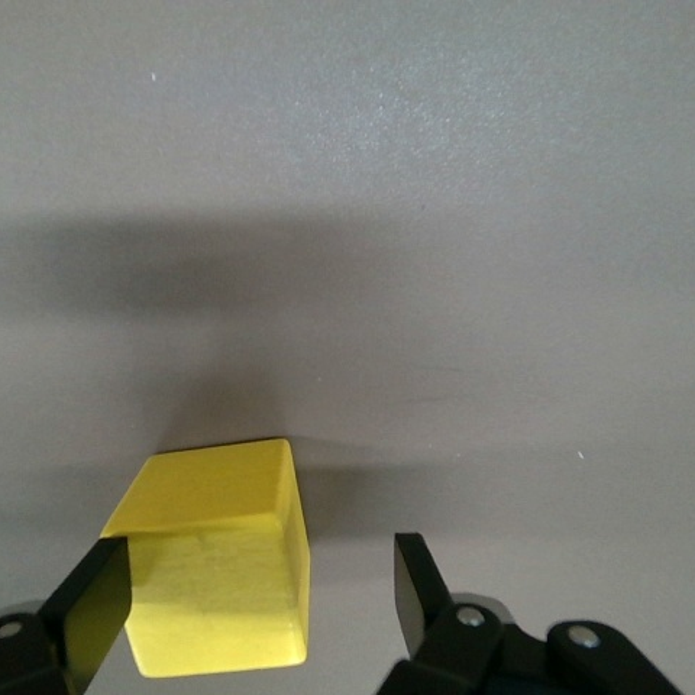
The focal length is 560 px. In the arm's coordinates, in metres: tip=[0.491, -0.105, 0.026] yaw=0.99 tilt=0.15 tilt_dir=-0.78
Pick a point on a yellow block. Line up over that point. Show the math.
Yellow block: pixel (210, 520)
Spot straight below the gripper: (262, 553)
Error right in the picture ≈ -0.011 m
Error up in the picture ≈ 0.019 m
Picture right, in the arm's axes = (cos(yaw), sin(yaw)) = (cos(0.99), sin(0.99)) = (0.549, 0.836)
Picture up, in the arm's axes = (-sin(yaw), cos(yaw)) = (-0.836, 0.549)
Move = error right × picture right + error up × picture up = -0.011 × (0.549, 0.836) + 0.019 × (-0.836, 0.549) = (-0.022, 0.001) m
Target = tip + move = (0.491, -0.105) + (-0.022, 0.001) = (0.469, -0.104) m
Distance to move = √((-0.022)² + 0.001²) = 0.022 m
Lined up before the move (within 0.02 m)? 0.022 ≥ 0.02, so no
